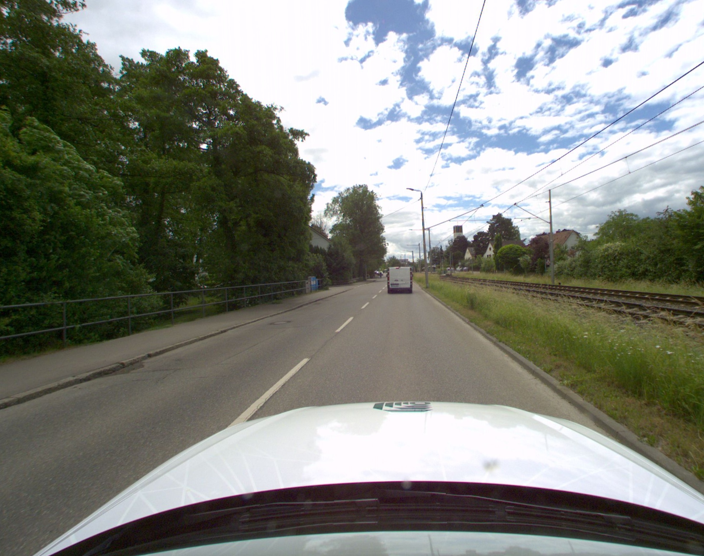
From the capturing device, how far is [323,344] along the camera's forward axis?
779cm

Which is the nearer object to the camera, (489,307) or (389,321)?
(489,307)

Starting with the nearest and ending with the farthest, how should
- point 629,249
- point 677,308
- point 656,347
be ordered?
point 656,347
point 677,308
point 629,249

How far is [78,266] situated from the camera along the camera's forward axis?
32.8ft

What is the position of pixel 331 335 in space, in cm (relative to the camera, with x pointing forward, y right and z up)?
(886, -43, -141)

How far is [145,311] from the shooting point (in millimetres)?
12359

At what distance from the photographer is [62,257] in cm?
951

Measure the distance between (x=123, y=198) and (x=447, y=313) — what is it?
11240 mm

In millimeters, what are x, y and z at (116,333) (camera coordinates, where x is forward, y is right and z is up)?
(11421, -6819, -1616)

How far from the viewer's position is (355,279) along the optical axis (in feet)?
198

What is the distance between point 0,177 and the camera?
308 inches

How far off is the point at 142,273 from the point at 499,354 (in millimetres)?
11519

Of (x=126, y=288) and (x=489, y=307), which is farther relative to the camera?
(x=126, y=288)

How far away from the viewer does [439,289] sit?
23692 mm

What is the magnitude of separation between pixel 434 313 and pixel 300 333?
5292 millimetres

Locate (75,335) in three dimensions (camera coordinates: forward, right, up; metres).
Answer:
(9.74, -6.75, -1.39)

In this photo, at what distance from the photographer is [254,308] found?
60.0 ft

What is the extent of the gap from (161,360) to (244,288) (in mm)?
14405

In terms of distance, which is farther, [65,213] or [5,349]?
[65,213]

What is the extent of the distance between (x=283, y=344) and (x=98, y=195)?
7.67 m

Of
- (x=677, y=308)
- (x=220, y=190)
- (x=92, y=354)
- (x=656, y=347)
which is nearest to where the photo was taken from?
(x=656, y=347)

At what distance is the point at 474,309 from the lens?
1179 centimetres

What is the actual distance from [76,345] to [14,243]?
266cm
